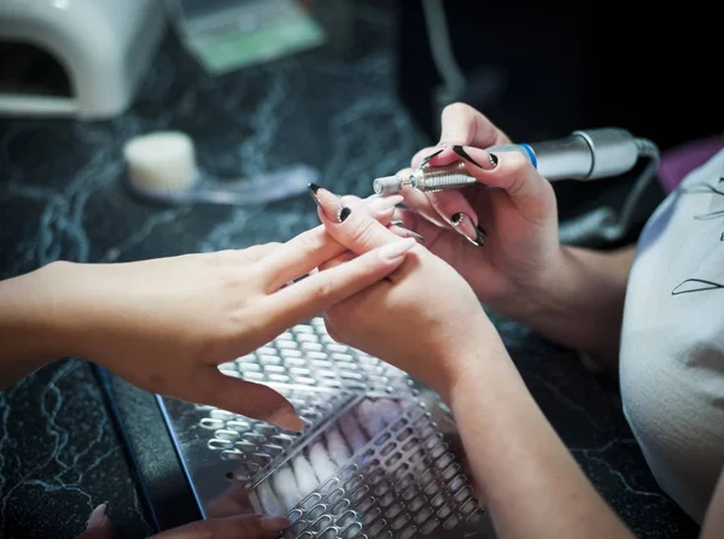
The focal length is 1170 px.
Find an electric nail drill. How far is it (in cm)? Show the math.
Position in the image: (542, 157)
Opposite edges: (373, 186), (653, 145)
Apparent size = sqrt((653 - 373)^2 + (186 - 145)^2) = 283 px
Physical size: about 14.0 cm
Distance from the camera = focal length * physical size / apparent size = 1170 * 14.0 / 283 = 57.9 cm
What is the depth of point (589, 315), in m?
0.62
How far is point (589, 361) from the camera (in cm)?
62.8
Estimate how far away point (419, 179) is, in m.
0.54
